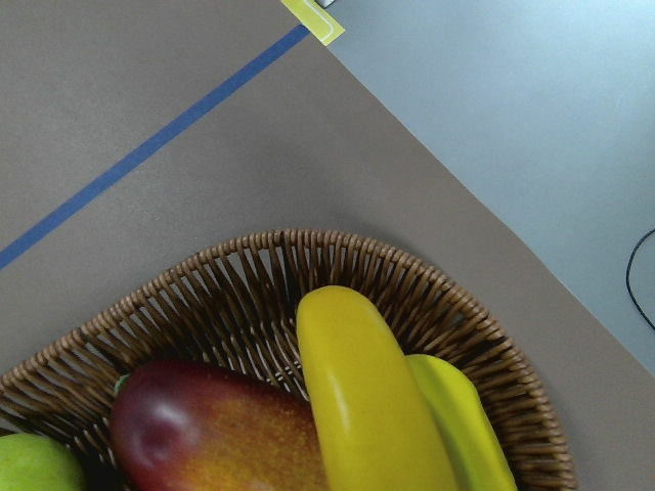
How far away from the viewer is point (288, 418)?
0.20 m

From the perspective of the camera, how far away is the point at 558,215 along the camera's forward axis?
1.04m

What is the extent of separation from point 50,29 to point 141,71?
76 mm

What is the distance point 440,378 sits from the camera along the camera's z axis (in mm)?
189

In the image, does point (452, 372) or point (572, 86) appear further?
point (572, 86)

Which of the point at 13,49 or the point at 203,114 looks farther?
the point at 13,49

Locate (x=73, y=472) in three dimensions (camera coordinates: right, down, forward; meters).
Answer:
(-0.111, 0.100, 0.205)

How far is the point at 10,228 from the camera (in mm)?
282

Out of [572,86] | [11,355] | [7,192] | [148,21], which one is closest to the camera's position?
[11,355]

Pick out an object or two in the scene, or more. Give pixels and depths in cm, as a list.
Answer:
- red fruit [205, 430]: 18.7 cm
- wicker basket [409, 285]: 22.5 cm

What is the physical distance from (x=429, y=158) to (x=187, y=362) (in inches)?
6.71

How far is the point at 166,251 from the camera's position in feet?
0.89

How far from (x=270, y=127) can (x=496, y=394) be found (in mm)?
191

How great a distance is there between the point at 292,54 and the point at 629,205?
39.48 inches

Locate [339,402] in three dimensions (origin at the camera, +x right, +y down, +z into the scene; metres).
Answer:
(0.004, 0.051, 0.151)

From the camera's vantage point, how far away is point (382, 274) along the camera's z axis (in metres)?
0.23

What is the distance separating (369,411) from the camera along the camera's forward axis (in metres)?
0.15

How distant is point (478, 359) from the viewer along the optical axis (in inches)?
8.46
